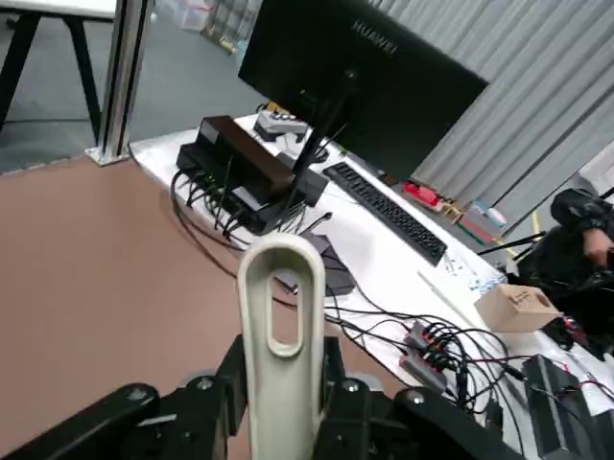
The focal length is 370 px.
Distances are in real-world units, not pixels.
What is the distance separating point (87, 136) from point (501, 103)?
306.2 cm

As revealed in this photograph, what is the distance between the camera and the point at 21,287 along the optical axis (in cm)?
50.4

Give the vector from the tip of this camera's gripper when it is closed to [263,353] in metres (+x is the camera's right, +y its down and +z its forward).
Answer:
(-0.009, -0.005, -0.011)

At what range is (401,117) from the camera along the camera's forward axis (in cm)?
87.4

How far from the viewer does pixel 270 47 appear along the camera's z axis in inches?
34.53

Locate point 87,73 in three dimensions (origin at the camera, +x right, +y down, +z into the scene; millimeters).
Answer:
(-907, -667, 1514)

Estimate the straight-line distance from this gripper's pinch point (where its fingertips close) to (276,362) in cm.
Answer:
1.1

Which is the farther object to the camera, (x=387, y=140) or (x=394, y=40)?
(x=387, y=140)

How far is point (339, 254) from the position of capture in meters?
0.90

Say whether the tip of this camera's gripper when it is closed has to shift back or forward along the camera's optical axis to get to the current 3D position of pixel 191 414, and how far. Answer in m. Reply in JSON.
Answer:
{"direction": "back", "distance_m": 0.063}

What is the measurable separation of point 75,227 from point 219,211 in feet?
0.87

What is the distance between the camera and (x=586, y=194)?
3.867 feet

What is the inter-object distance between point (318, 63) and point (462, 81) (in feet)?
1.05

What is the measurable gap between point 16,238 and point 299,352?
59.3 centimetres

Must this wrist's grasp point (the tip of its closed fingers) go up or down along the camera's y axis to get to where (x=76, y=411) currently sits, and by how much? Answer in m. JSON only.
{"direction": "down", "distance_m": 0.157}

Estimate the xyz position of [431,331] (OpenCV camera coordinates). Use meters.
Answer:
(0.266, 0.208, 0.805)

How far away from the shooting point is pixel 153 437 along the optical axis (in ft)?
0.28

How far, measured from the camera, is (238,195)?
0.79 meters

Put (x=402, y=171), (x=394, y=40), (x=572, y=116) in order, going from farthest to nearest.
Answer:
(x=572, y=116)
(x=402, y=171)
(x=394, y=40)

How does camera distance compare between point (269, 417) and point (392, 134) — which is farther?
point (392, 134)

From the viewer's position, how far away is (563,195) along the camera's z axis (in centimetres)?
122.1

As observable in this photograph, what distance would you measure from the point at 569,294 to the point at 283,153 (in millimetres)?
1004

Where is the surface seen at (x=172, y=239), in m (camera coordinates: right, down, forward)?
(-0.253, 0.007, 0.688)

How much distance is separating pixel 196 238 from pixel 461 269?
80.1 cm

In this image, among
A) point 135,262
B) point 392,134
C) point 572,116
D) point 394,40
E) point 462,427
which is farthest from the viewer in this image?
point 572,116

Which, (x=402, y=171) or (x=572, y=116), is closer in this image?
(x=402, y=171)

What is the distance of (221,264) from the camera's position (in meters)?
0.70
